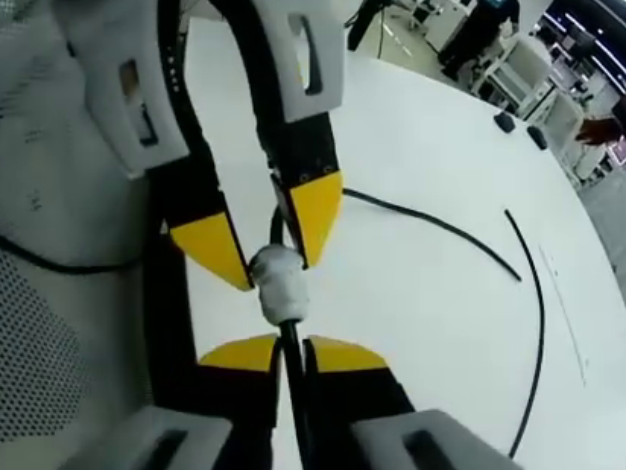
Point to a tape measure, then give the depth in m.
I can't find the tape measure in this picture.

